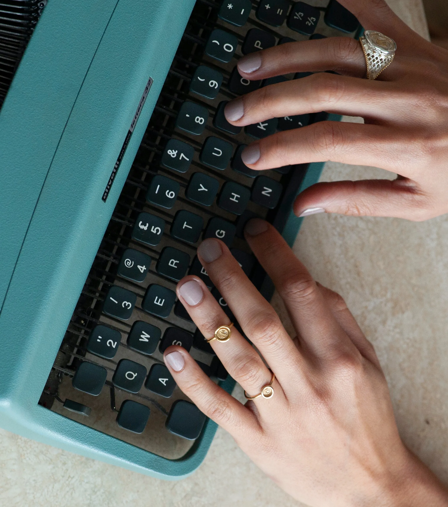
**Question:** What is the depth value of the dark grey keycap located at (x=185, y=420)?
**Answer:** 0.368 metres

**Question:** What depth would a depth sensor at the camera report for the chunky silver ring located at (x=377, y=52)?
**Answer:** 0.347 metres

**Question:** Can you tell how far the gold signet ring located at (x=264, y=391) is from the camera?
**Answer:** 0.348 metres

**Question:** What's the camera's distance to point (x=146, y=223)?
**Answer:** 0.361 metres

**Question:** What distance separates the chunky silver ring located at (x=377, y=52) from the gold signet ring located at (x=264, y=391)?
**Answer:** 0.170 metres

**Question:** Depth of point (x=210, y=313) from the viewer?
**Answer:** 0.348 metres

